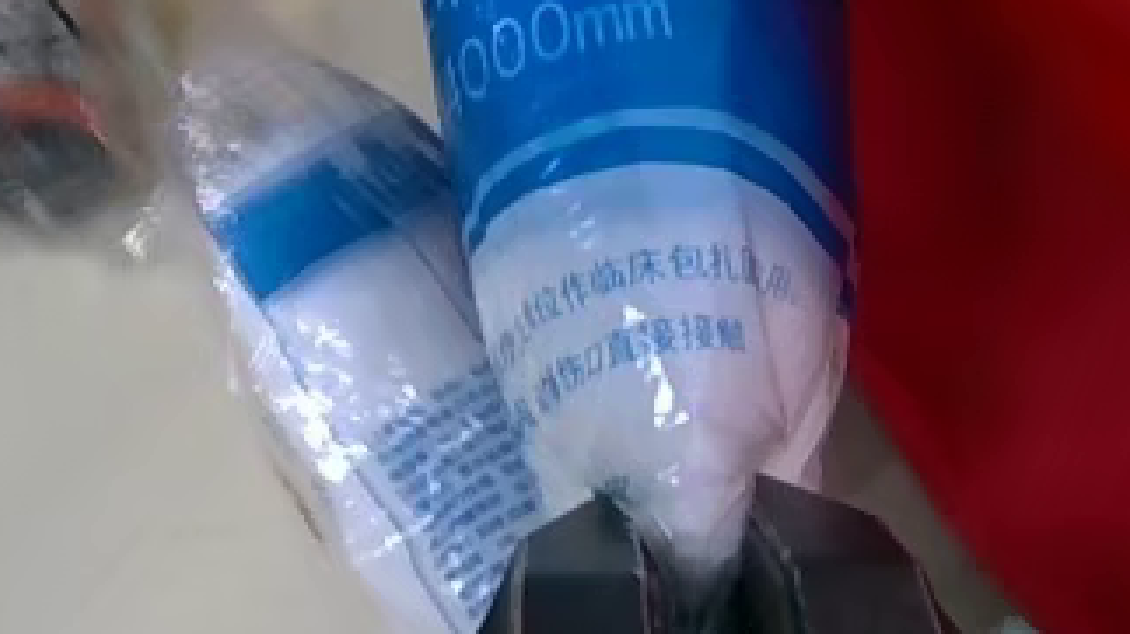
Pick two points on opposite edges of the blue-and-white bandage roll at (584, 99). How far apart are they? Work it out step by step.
Actual size ~ 3.3 cm
Endpoints: (441, 121), (842, 60)
Size in pixels = sqrt((842 - 441)**2 + (121 - 60)**2) = 406 px
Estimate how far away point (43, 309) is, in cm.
16.7
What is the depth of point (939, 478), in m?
0.13
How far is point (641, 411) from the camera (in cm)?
9.5
